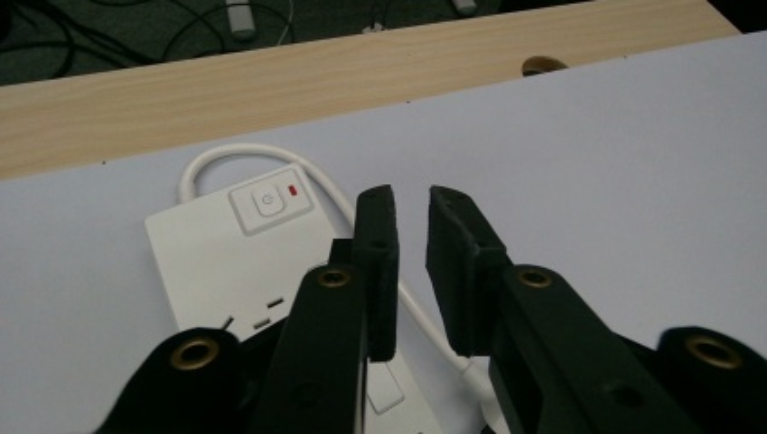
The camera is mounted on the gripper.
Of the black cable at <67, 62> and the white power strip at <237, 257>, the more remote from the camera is the black cable.
